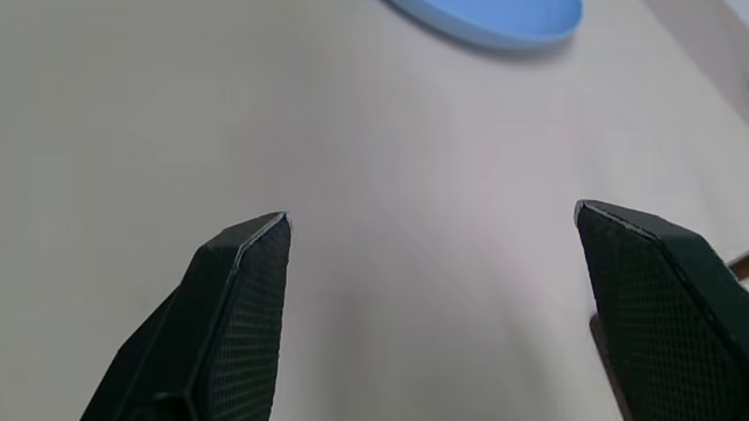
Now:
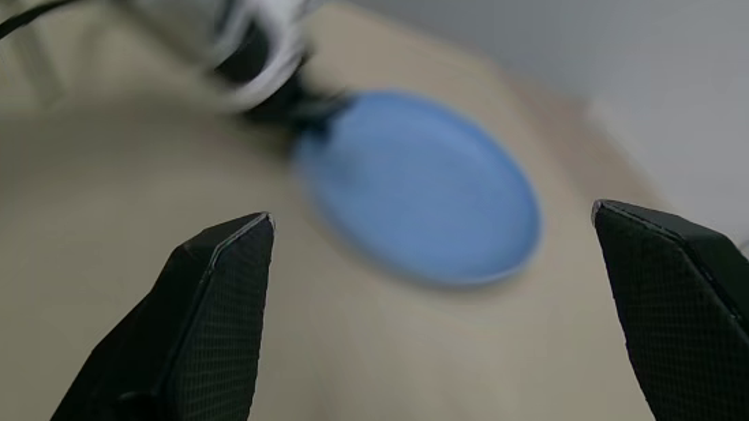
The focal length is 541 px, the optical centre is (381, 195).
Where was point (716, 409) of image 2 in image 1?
on the gripper
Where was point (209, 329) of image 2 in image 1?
on the gripper
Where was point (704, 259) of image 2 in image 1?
on the gripper
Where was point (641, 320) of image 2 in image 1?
on the gripper
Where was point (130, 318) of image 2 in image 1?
on the gripper
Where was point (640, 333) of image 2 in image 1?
on the gripper
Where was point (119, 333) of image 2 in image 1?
on the gripper
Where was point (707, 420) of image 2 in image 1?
on the gripper
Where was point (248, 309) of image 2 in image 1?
on the gripper
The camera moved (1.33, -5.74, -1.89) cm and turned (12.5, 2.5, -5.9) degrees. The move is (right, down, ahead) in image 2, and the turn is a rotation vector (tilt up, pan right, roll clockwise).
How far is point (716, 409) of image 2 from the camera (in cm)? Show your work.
In image 1: it moves with the camera, so can't triangulate
Depth by eye ≈ 6.6 cm
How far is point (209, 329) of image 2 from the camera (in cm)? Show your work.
In image 1: it moves with the camera, so can't triangulate
Depth by eye ≈ 6.8 cm
